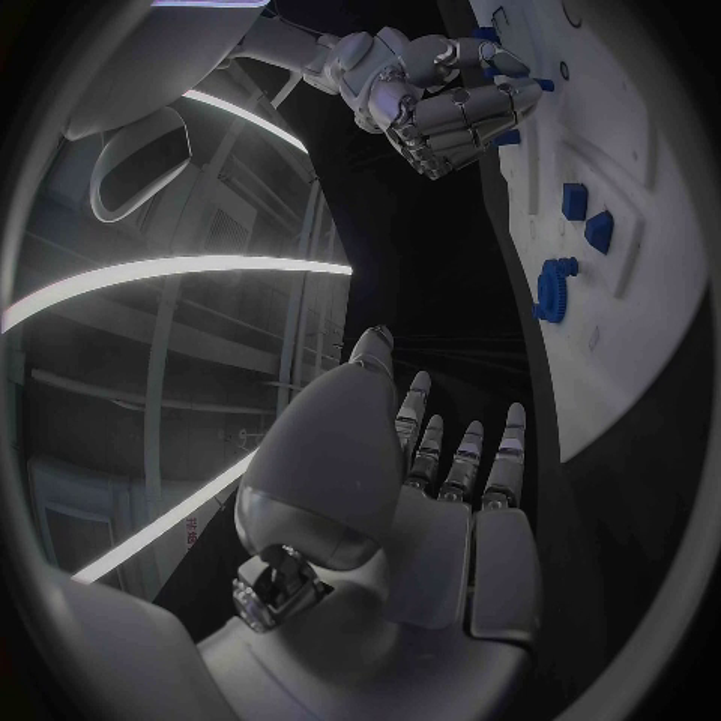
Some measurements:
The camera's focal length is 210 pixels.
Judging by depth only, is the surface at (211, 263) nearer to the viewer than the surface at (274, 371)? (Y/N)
Y
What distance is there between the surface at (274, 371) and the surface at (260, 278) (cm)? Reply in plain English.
A string stretched from the surface at (274, 371) to the surface at (260, 278) would measure 84 centimeters.
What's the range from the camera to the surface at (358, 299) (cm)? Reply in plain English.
In camera coordinates, the surface at (358, 299) has a depth of 157 centimeters.
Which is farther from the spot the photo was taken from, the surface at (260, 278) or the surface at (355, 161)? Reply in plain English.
Looking at the surface at (260, 278) and the surface at (355, 161), the one further back is the surface at (260, 278).
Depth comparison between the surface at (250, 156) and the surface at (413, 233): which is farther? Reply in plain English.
Given the surface at (250, 156) and the surface at (413, 233), the farther one from the lens is the surface at (250, 156).
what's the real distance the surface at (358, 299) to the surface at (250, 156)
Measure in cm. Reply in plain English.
Going straight from the surface at (358, 299) to the surface at (250, 156) covers 212 centimeters.
